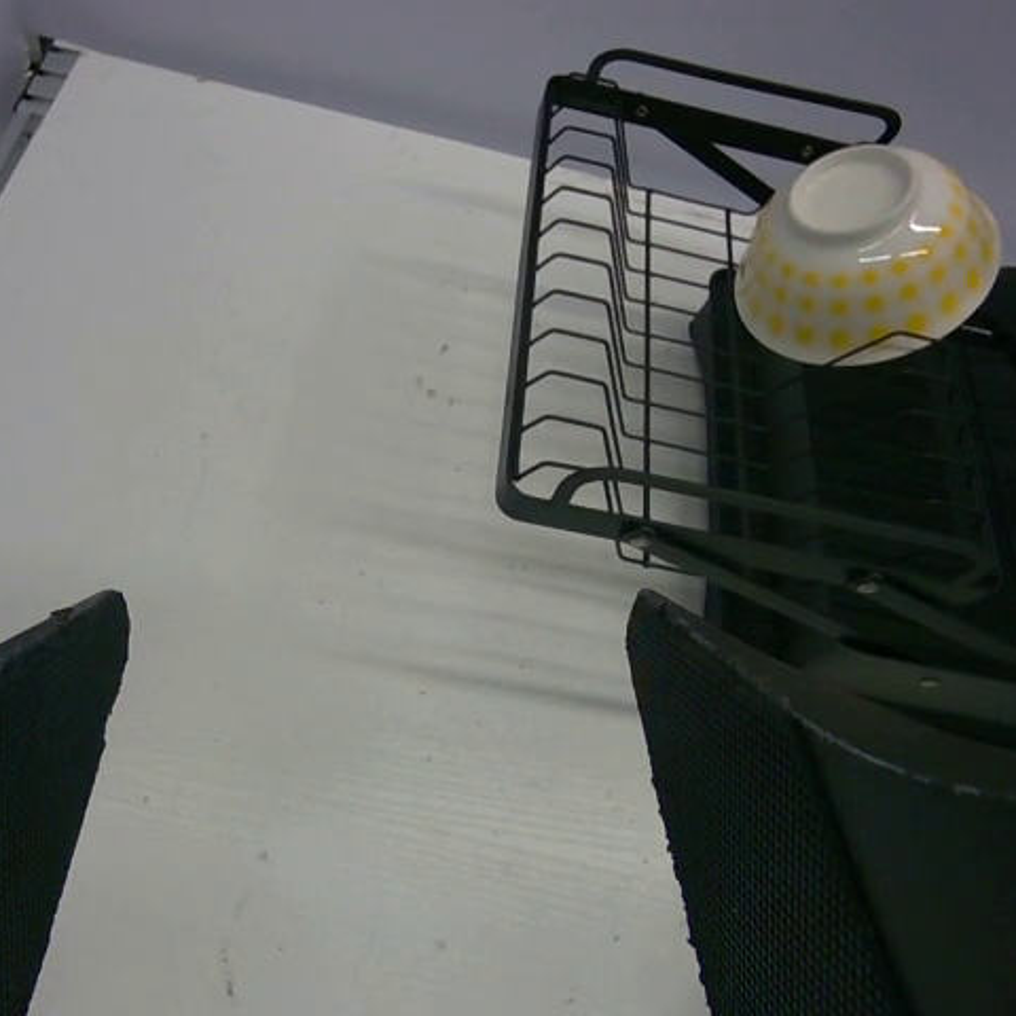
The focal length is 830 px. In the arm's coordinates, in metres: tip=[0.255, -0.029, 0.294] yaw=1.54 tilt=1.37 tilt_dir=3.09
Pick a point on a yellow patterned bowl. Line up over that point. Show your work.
Yellow patterned bowl: pixel (873, 255)
Going straight down, the gripper lands at: (300, 865)
Error right in the picture ~ 0.232 m
Error up in the picture ~ 0.234 m
Picture right, in the arm's axes = (cos(yaw), sin(yaw)) = (cos(1.54), sin(1.54)) = (0.031, 1.000)
Picture up, in the arm's axes = (-sin(yaw), cos(yaw)) = (-1.000, 0.031)
Move = error right * picture right + error up * picture up = 0.232 * (0.031, 1.000) + 0.234 * (-1.000, 0.031) = (-0.227, 0.239) m
Target = tip + move = (0.255, -0.029) + (-0.227, 0.239) = (0.028, 0.210) m
Distance to move = sqrt((-0.227)**2 + 0.239**2) = 0.330 m
Lined up already (within 0.02 m)? 0.330 >= 0.02, so no
